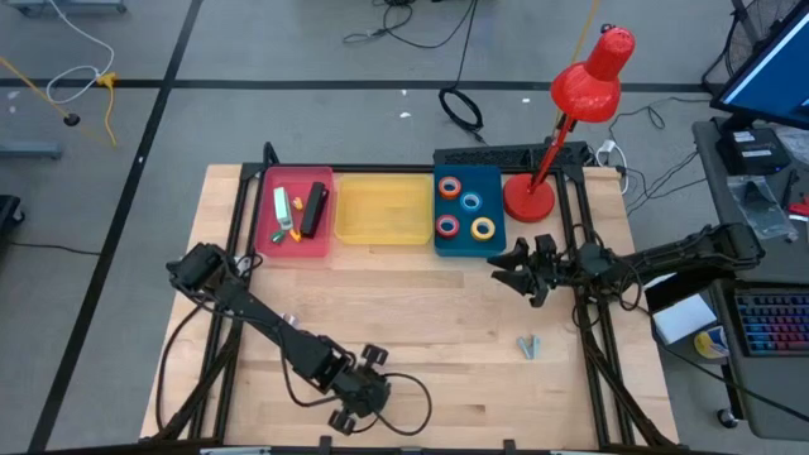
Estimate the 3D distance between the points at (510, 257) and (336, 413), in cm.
48.7
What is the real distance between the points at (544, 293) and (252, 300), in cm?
54.0
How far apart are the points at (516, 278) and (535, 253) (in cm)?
7.9
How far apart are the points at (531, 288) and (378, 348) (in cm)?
34.2
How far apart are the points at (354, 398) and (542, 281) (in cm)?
42.1
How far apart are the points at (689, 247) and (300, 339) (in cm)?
74.5
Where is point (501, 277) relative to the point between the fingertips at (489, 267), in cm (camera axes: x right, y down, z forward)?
1.9, 1.9, -2.3
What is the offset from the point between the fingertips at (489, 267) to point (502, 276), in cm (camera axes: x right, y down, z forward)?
2.1, 1.6, -2.6
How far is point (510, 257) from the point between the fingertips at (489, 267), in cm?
5.5
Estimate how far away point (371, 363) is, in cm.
84.7
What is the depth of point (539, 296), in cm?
79.5
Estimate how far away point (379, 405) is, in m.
0.762
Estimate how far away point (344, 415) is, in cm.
79.5
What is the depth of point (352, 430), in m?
0.790
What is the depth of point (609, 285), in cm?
84.6
